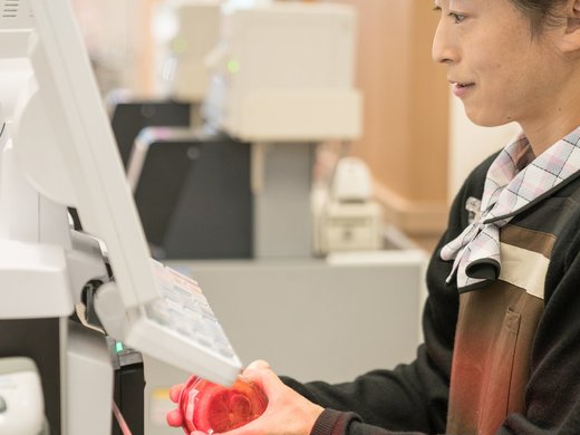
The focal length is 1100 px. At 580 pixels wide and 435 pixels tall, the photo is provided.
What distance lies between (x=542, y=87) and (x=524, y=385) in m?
0.37

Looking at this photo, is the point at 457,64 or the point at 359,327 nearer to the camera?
the point at 457,64

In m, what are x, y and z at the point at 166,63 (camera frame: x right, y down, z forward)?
(-0.54, -0.68, 4.82)

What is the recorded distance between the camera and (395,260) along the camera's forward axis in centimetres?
325

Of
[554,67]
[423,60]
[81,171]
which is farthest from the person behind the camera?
[423,60]

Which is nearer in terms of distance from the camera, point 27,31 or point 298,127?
point 27,31

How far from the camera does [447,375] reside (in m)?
1.61

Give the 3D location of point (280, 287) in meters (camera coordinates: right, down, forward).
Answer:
(-0.03, 0.20, 3.21)

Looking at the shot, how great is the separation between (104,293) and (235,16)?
2153 millimetres

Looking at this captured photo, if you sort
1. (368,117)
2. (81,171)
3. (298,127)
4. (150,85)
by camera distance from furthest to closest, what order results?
(150,85)
(368,117)
(298,127)
(81,171)

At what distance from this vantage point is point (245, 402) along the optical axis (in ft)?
4.23

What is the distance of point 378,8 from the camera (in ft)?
14.8

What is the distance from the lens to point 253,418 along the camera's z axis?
4.21 ft

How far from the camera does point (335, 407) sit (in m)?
1.57

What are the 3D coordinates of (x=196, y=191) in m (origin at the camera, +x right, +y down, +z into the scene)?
(-0.28, -0.08, 3.29)

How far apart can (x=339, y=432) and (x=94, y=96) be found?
0.51 metres

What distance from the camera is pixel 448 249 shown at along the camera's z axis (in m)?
1.51

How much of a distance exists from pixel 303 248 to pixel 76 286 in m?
2.22

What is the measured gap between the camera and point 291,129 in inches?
125

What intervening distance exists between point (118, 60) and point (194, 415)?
297 inches

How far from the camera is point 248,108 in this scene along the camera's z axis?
10.3 feet

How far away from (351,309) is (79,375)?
7.21ft

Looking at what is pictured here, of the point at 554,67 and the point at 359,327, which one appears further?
the point at 359,327
